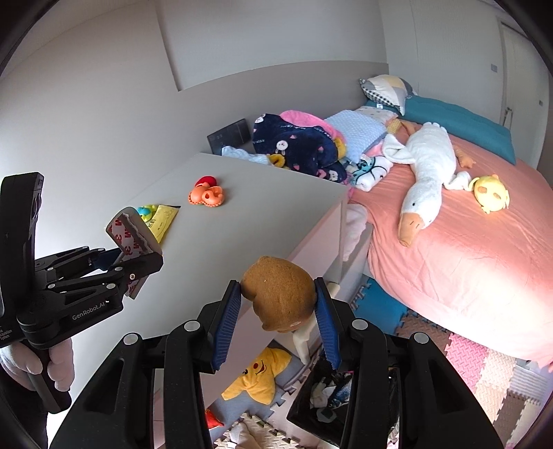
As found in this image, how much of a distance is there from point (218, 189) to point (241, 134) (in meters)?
0.427

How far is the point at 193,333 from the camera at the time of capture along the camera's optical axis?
2.75 inches

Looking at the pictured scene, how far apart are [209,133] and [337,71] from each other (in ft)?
3.227

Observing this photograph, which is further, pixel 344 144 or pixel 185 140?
pixel 344 144

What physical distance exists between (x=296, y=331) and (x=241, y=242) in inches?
12.77

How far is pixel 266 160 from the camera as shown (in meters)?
0.542

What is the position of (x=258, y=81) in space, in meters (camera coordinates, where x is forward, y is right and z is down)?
(0.660, -0.069, -0.574)

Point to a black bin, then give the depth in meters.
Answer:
(321, 407), 0.584 meters

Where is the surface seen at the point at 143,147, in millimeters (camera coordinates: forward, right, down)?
(474, -370, -235)

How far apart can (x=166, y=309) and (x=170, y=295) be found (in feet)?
0.076

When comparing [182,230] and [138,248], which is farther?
[182,230]

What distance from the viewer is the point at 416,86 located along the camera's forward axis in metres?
1.676

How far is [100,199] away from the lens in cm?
42.2

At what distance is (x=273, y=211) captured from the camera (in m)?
0.340

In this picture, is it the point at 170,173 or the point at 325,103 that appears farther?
the point at 325,103

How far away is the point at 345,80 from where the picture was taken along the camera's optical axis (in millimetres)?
1097

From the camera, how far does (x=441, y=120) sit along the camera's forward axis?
3.523 ft

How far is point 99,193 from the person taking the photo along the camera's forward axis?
41.6 centimetres
